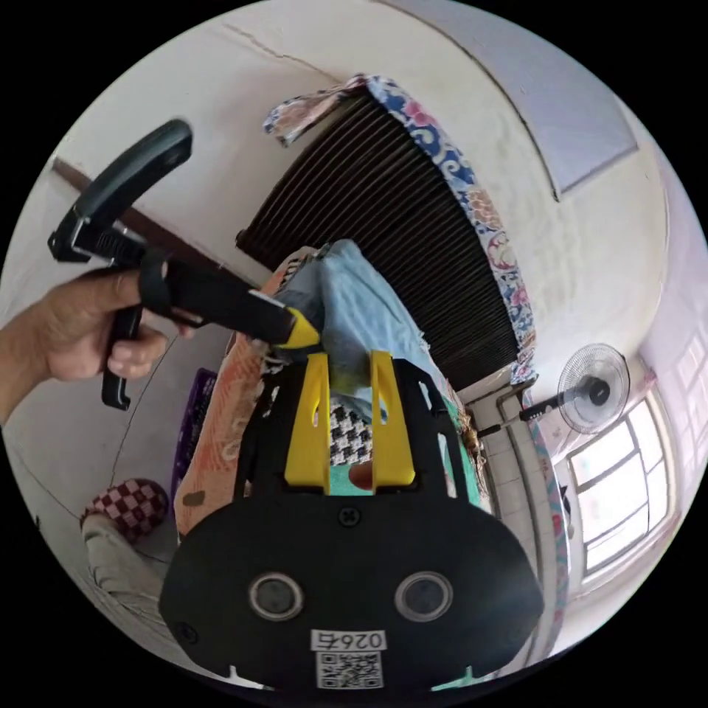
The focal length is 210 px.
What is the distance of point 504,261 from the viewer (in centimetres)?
63.9

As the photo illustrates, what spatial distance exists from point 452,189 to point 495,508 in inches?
77.60

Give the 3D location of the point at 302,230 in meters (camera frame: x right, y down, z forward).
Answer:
(-0.178, -0.431, 0.604)

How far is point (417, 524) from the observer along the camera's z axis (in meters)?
0.042

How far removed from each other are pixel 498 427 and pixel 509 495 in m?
0.616

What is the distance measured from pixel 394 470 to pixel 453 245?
0.782 metres

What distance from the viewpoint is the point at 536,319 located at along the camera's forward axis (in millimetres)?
970

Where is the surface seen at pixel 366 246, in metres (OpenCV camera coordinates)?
(0.037, -0.384, 0.648)

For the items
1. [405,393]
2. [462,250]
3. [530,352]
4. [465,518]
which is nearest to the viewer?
[465,518]

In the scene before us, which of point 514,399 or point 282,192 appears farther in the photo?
point 514,399

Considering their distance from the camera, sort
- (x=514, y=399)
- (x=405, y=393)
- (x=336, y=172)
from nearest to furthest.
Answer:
(x=405, y=393) → (x=336, y=172) → (x=514, y=399)

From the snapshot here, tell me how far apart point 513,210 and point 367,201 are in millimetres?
634

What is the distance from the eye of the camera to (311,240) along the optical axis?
2.067 ft

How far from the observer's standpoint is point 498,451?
1.342 m

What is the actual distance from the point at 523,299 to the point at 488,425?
45.68 inches

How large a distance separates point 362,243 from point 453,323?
529 millimetres

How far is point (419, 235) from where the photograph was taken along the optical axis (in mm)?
608

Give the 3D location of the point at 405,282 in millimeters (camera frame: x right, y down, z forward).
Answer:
(189, -292, 740)

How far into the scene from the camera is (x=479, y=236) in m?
0.577

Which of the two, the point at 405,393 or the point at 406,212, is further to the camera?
the point at 406,212

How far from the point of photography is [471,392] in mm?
1446

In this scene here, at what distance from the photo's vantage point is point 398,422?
0.252ft

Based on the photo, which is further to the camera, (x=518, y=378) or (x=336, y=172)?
(x=518, y=378)
